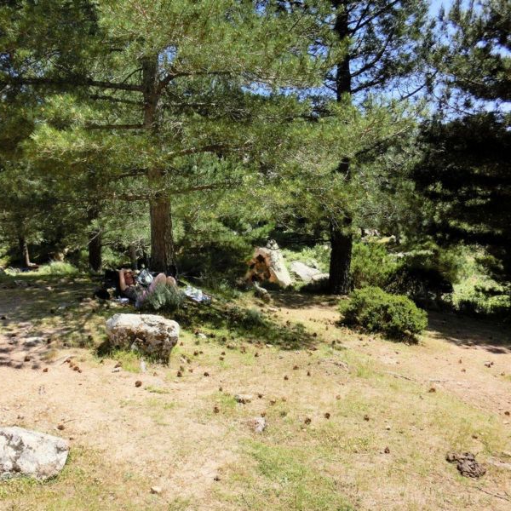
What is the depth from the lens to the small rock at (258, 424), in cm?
375.5
